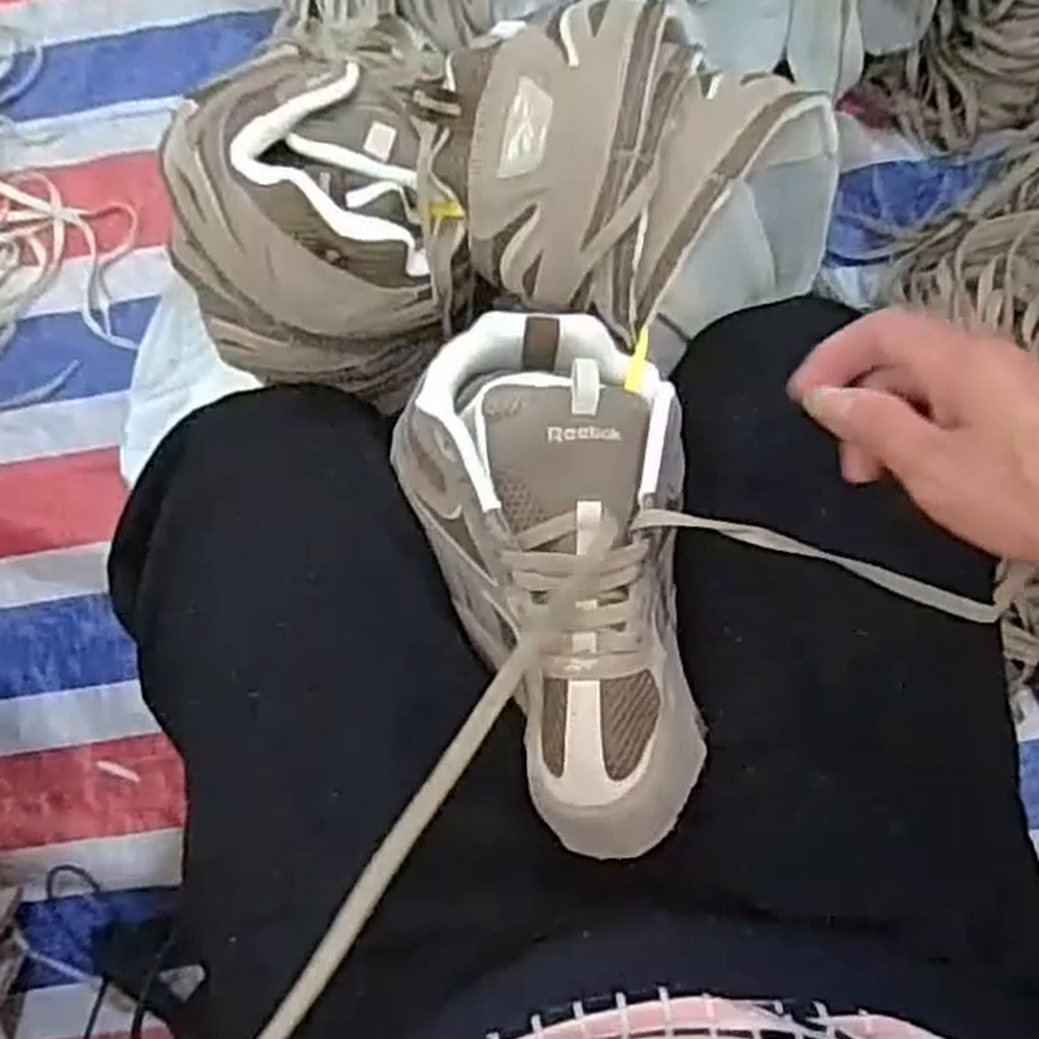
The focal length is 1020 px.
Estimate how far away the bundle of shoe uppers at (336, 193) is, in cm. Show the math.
Edge pixels: (381, 23), (384, 410)
Physical size ≈ 18.5 cm
Size in the image = √((384 − 381)² + (410 − 23)²) = 387 px
Distance = focal length × physical size ÷ size in the image = 1020 × 18.5 ÷ 387 = 48.8 cm
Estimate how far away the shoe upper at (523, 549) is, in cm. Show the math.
Edge pixels: (533, 313), (575, 854)
Physical size ≈ 23.4 cm
Size in the image = √((575 − 533)² + (854 − 313)²) = 543 px
Distance = focal length × physical size ÷ size in the image = 1020 × 23.4 ÷ 543 = 44.0 cm
